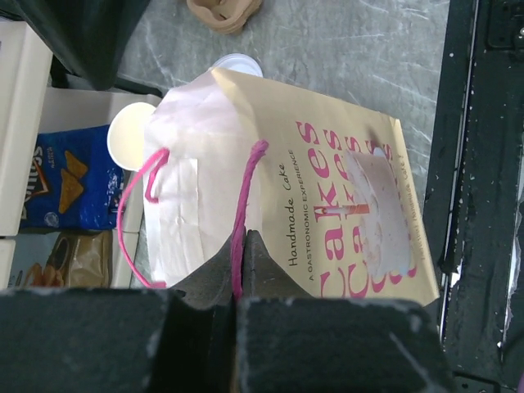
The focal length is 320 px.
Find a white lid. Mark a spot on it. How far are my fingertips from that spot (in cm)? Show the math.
Where the fingertips would meet: at (248, 236), depth ≈ 14.9 cm
White lid: at (235, 61), depth ≈ 50.1 cm
Ahead = object depth - fingertip depth = 50.1 - 14.9 = 35.2 cm
Right of the fingertips ≈ -3.4 cm
Down from the fingertips ≈ -23.2 cm
Total distance = sqrt(ahead^2 + right^2 + down^2) = sqrt(35.2^2 + (-3.4)^2 + (-23.2)^2) = 42.3 cm
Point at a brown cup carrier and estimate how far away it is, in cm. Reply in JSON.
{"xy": [224, 16], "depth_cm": 50.3}
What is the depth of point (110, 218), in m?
0.501
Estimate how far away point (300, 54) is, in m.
0.484
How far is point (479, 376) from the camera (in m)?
0.385
